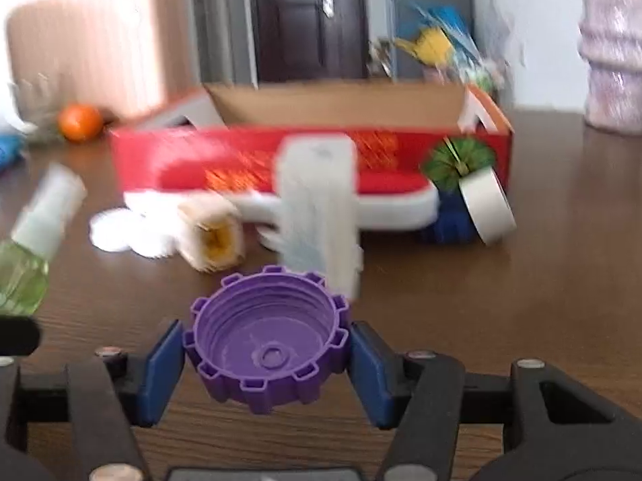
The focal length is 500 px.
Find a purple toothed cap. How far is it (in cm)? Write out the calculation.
Pixel: (266, 339)
Edge pixels: (190, 358), (348, 319)
Span in the image = sqrt((348 - 190)^2 + (358 - 319)^2) = 163 px
True span ≈ 4.3 cm
Distance = focal length * true span / span in the image = 500 * 4.3 / 163 = 13.2 cm
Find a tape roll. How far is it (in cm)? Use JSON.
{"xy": [483, 193], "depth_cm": 30.6}
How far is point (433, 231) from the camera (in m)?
0.324
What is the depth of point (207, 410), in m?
0.207
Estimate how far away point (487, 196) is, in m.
0.304
